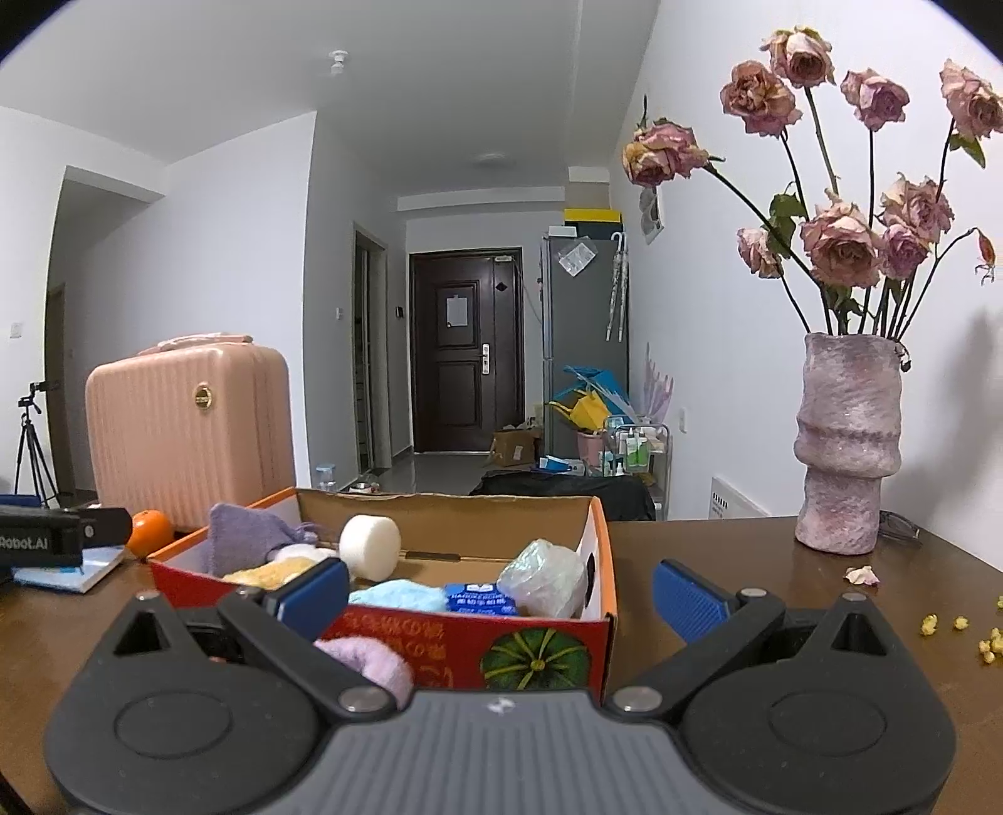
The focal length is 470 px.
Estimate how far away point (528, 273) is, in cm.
444.4
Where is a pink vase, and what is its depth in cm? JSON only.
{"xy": [847, 417], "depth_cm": 38.1}
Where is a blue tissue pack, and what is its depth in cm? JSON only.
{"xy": [464, 598], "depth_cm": 32.8}
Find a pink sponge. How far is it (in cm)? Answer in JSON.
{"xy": [363, 654], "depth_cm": 21.3}
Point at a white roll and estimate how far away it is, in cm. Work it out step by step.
Location: (370, 538)
Edge pixels: (362, 577), (377, 516)
Span in the image = √((377 - 362)² + (577 - 516)²) = 63 px
Physical span ≈ 5.6 cm
Depth = focal length · physical span / span in the image = 470 · 5.6 / 63 = 41.8 cm
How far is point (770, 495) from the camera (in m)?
1.006
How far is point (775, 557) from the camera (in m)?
0.427
